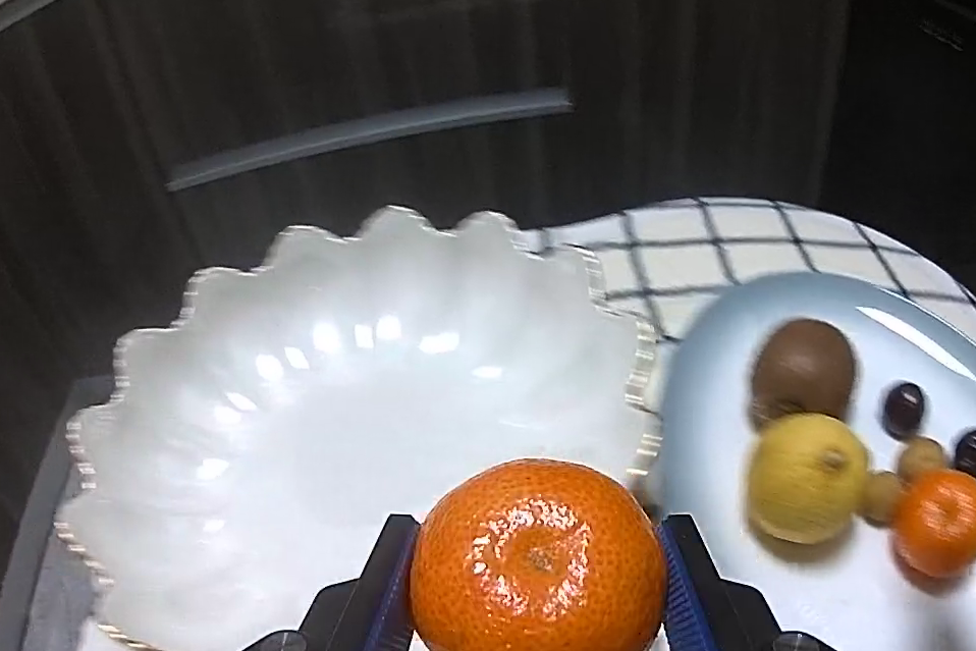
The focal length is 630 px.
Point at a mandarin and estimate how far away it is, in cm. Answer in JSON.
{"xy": [538, 582], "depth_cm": 9.4}
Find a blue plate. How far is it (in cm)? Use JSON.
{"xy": [868, 606], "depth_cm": 23.9}
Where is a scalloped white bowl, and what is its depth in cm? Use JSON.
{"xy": [302, 414], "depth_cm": 34.4}
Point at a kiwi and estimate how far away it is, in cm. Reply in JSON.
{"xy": [806, 368], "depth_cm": 28.0}
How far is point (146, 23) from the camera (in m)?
0.608
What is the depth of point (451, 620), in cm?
9.3
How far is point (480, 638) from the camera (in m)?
0.090
